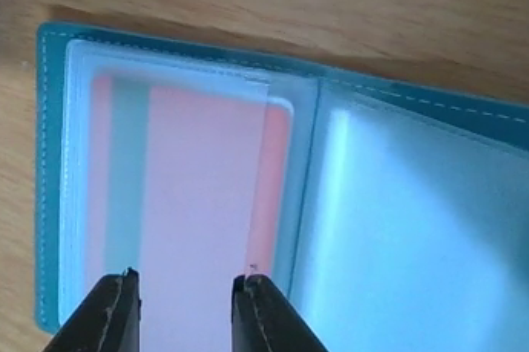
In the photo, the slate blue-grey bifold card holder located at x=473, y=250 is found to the right of the gripper.
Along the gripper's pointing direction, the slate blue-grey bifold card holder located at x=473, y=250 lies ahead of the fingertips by 18 mm.
